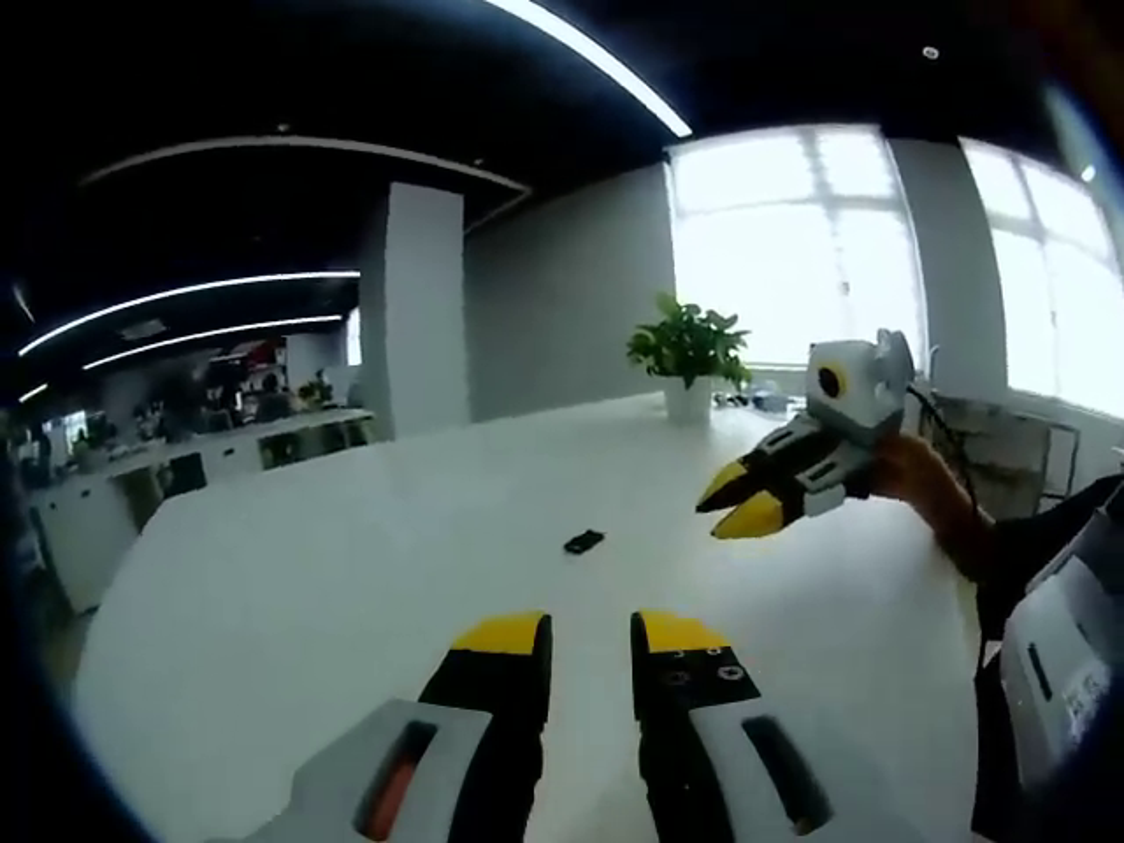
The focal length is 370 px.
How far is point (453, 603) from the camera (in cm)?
25.5
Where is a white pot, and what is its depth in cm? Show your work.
Pixel: (689, 404)
Edge pixels: (666, 402), (710, 402)
Size in the image = 710 - 666 = 44 px
Physical size ≈ 13.8 cm
Distance from the camera = focal length * physical size / size in the image = 370 * 13.8 / 44 = 116.0 cm
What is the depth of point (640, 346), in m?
1.219
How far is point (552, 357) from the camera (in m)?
3.432
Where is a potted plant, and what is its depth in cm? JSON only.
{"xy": [689, 350], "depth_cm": 108.9}
